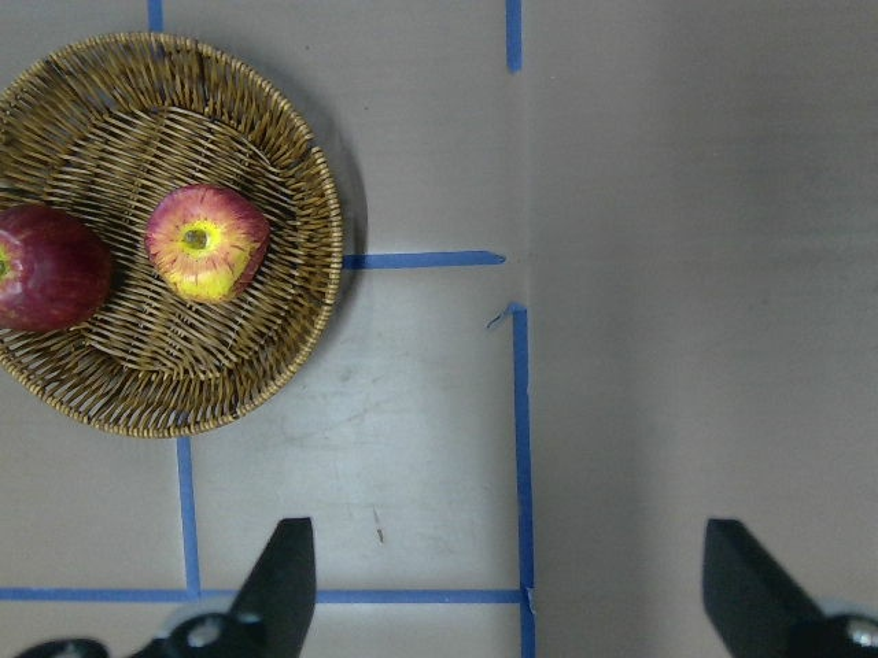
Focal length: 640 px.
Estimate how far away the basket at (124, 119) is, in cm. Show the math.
Real size ≈ 24.9 cm
Edge pixels: (170, 36), (170, 436)
Size in the image = 436 − 36 = 400 px
Depth = focal length × real size ÷ size in the image = 640 × 24.9 ÷ 400 = 39.8 cm
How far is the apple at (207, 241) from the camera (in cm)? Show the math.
Real size ≈ 6.7 cm
Edge pixels: (164, 198), (249, 283)
Size in the image = √((249 − 164)² + (283 − 198)²) = 120 px
Depth = focal length × real size ÷ size in the image = 640 × 6.7 ÷ 120 = 35.7 cm
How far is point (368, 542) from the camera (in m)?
0.456
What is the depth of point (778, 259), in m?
0.418
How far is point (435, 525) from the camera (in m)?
0.452
